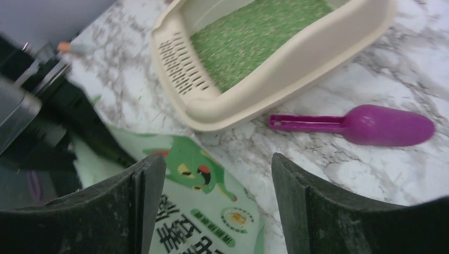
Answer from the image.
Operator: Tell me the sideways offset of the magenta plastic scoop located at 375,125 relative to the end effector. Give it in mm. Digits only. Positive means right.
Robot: +212
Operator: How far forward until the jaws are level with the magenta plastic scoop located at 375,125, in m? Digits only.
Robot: 0.124
